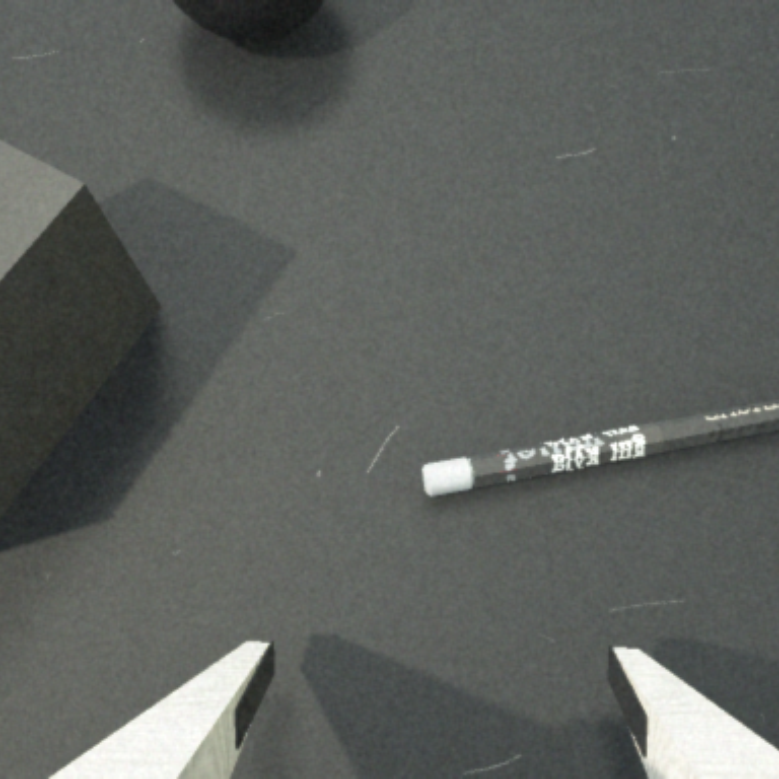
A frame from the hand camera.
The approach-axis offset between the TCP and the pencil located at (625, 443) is 3.6 centimetres.
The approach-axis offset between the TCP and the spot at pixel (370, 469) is 3.6 centimetres.
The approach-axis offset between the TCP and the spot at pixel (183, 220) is 6.6 centimetres.
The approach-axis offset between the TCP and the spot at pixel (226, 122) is 8.3 centimetres.
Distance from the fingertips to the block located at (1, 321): 11.7 centimetres.
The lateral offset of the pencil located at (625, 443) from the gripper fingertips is 4.8 centimetres to the right.
